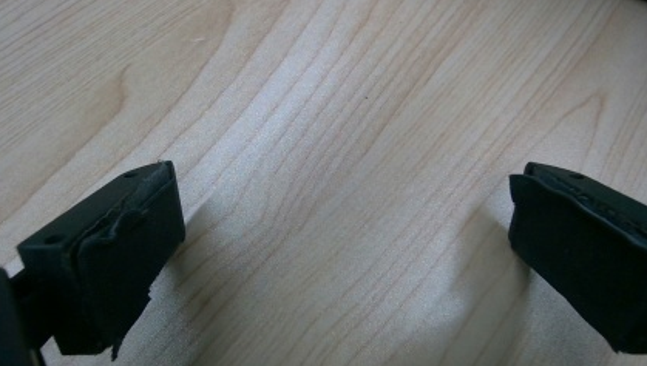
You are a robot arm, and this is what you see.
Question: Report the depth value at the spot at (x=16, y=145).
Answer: 10.3cm.

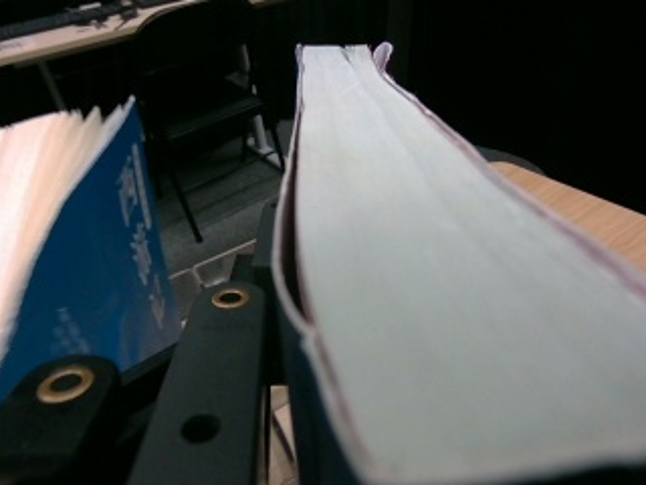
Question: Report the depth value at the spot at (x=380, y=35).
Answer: 250.3cm.

